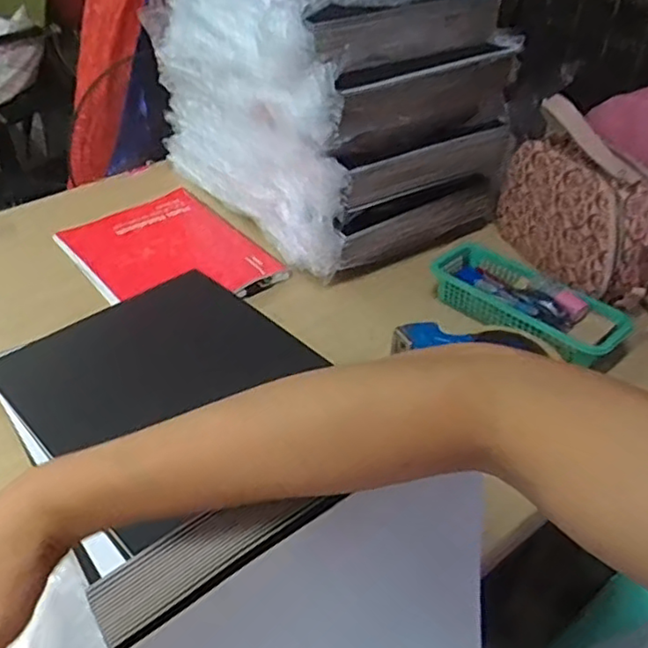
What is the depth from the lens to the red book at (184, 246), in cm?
87.7
